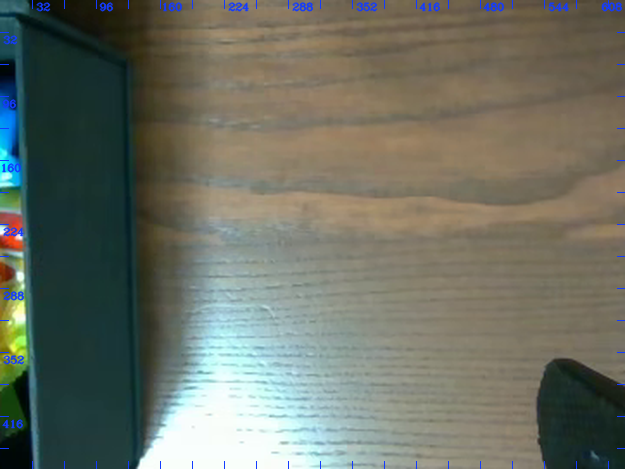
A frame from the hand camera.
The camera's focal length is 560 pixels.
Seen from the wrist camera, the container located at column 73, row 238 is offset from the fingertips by 2.5 inches to the left.
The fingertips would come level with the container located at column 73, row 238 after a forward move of 3.8 inches.
